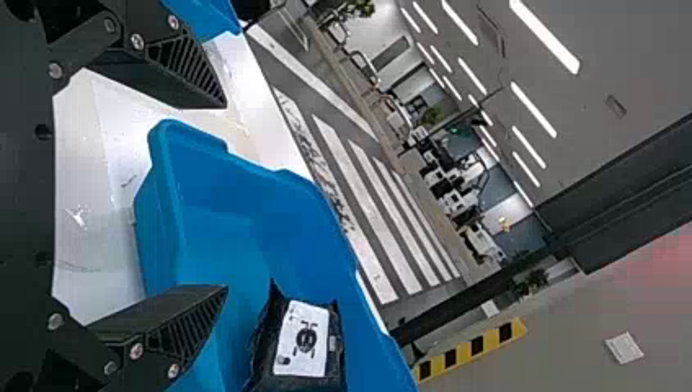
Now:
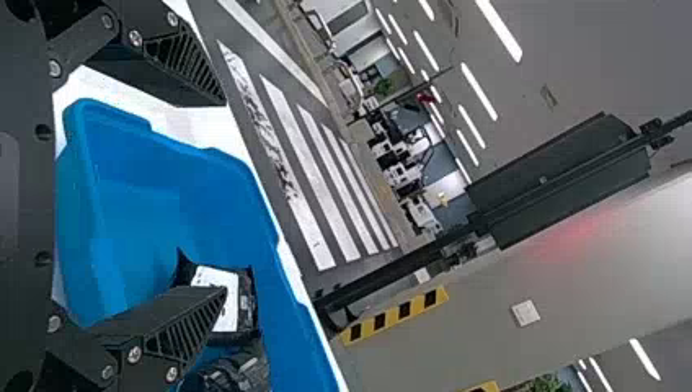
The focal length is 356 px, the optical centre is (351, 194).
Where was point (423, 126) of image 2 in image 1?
[475, 151]
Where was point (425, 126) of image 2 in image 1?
[477, 151]
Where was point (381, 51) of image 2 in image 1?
[425, 81]
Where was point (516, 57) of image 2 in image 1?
[573, 69]
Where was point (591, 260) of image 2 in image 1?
out of view
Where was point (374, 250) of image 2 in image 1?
[436, 282]
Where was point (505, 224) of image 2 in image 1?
[589, 244]
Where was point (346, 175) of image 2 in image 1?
[401, 206]
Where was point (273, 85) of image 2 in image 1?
[324, 123]
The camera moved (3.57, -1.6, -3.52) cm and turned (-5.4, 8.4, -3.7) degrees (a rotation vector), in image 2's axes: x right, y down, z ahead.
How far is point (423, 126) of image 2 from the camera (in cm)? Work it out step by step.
Match in image 1: (475, 151)
Lens distortion: small
With the camera's turn undone = (475, 151) rotated by (5.4, -8.4, 3.7) degrees = (424, 125)
Parallax in x = 424 - 423 = 1 px, too small to triangulate
Estimated depth: about 904.2 cm
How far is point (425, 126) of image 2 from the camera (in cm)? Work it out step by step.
Match in image 1: (477, 151)
Lens distortion: small
With the camera's turn undone = (477, 151) rotated by (5.4, -8.4, 3.7) degrees = (426, 125)
Parallax in x = 426 - 425 = 1 px, too small to triangulate
Estimated depth: about 905.8 cm
